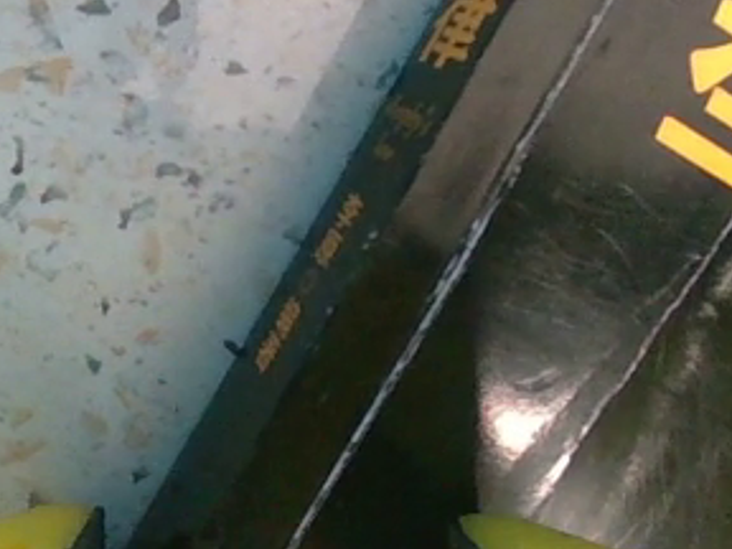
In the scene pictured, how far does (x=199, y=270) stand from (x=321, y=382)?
0.015m

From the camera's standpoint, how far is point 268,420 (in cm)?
8.6

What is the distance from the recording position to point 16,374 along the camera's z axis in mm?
87

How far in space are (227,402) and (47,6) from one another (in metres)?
0.039

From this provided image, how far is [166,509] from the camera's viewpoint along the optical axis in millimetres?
94

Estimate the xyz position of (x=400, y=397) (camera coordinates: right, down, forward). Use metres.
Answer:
(0.003, 0.011, 0.090)

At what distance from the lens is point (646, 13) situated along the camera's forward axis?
0.085m

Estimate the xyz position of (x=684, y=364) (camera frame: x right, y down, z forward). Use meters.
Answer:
(0.031, 0.009, 0.101)

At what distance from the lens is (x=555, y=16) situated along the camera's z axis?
8.2 centimetres

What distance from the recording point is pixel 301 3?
0.274 feet

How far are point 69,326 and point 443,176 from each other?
0.115 feet

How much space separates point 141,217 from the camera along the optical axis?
0.280 feet

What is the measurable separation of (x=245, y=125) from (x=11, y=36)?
21 mm

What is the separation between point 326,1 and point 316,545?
0.049 m

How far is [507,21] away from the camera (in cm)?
8.1

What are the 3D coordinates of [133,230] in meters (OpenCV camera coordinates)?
(-0.020, -0.004, 0.086)

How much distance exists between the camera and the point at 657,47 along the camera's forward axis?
87 millimetres
